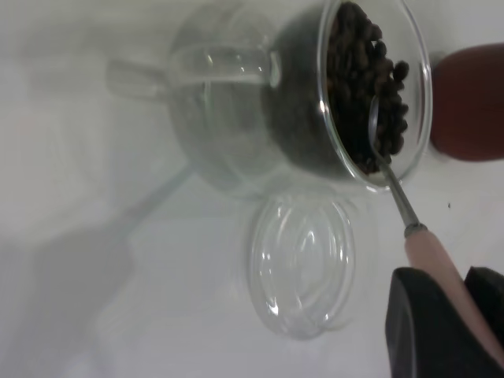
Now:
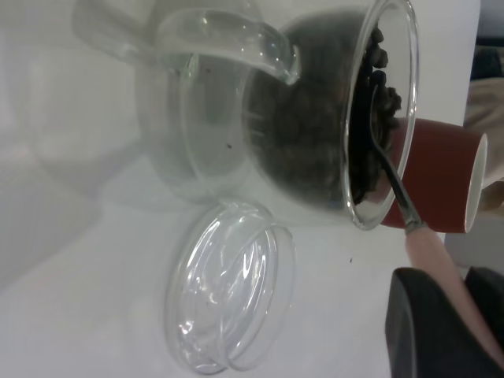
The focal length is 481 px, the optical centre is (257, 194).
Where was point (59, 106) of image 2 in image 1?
[113, 156]
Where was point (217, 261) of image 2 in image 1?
[288, 241]
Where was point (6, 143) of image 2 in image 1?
[82, 196]
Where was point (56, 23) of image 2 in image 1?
[91, 95]
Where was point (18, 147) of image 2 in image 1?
[91, 196]
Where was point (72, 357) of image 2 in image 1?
[180, 343]
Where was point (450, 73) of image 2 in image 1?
out of view
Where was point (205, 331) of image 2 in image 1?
[294, 303]
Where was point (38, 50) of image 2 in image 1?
[85, 120]
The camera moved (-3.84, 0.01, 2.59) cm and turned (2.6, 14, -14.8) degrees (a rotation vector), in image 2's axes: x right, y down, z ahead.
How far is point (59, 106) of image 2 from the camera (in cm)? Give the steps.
Match in image 1: (113, 156)
Lens distortion: small
With the camera's turn undone = (113, 156) rotated by (-2.6, -14, 14.8) degrees = (-12, 119)
Shift in x = -12 - 59 = -71 px
Pixels from centre = -12 - 257 = -269 px
Depth = (focal length × move right - pixels from centre × move ahead) / shift = (481 × (-3.84) - (-269) × 2.59) / (-71) = (-1847.04 - (-696.71)) / (-71) = -1150.33 / (-71) = 16.2 cm
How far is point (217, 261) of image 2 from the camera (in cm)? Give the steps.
Match in image 1: (288, 241)
Lens distortion: small
With the camera's turn undone = (288, 241) rotated by (-2.6, -14, 14.8) degrees = (154, 255)
Shift in x = 154 - 217 = -63 px
Pixels from centre = 154 - 257 = -103 px
Depth = (focal length × move right - pixels from centre × move ahead) / shift = (481 × (-3.84) - (-103) × 2.59) / (-63) = (-1847.04 - (-266.77)) / (-63) = -1580.27 / (-63) = 25.1 cm
